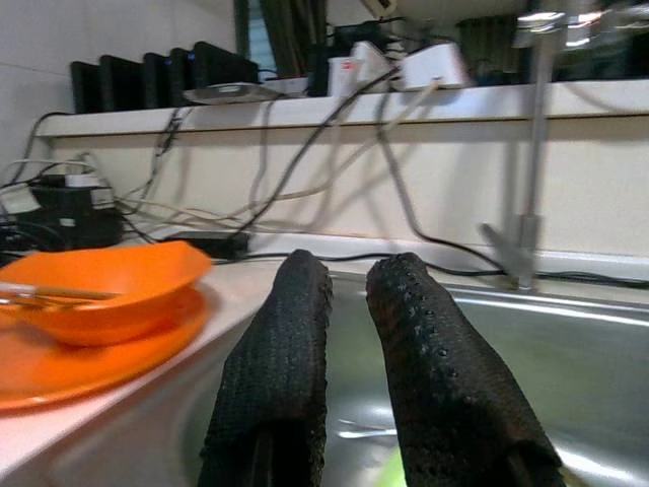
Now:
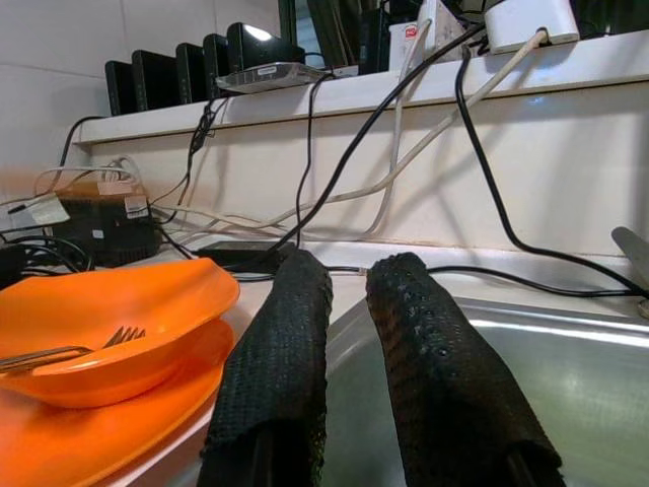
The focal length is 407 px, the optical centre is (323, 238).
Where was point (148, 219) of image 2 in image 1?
[114, 210]
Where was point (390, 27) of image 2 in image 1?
[332, 59]
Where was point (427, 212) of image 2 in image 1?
[357, 210]
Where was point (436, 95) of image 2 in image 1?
[365, 119]
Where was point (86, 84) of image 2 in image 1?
[49, 81]
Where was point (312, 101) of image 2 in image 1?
[267, 116]
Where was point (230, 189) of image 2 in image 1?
[192, 185]
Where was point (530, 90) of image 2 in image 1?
[432, 120]
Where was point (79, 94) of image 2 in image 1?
[42, 90]
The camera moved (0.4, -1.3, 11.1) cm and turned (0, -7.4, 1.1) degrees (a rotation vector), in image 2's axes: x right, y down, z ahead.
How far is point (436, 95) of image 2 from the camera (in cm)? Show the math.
Match in image 1: (365, 119)
Lens distortion: small
Without the rotation = (365, 119) rotated by (0, 7.4, -1.1) degrees = (417, 115)
Parallax in y = 115 - 95 = 20 px
Pixels from centre = 115 - 238 = -123 px
Depth = (focal length · move down - pixels from centre · move ahead) / parallax = (407 · (-1.3) - (-123) · 11.1) / 20 = (-529.1 - (-1365.3)) / 20 = 836.2 / 20 = 41.8 cm
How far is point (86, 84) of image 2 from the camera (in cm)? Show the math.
Match in image 1: (49, 81)
Lens distortion: small
Without the rotation = (49, 81) rotated by (0, 7.4, -1.1) degrees = (117, 97)
Parallax in x = 117 - 86 = 31 px
Pixels from centre = 117 - 323 = -206 px
Depth = (focal length · move right - pixels from centre · move ahead) / parallax = (407 · 0.4 - (-206) · 11.1) / 31 = (162.8 - (-2286.6)) / 31 = 2449.4 / 31 = 79.0 cm
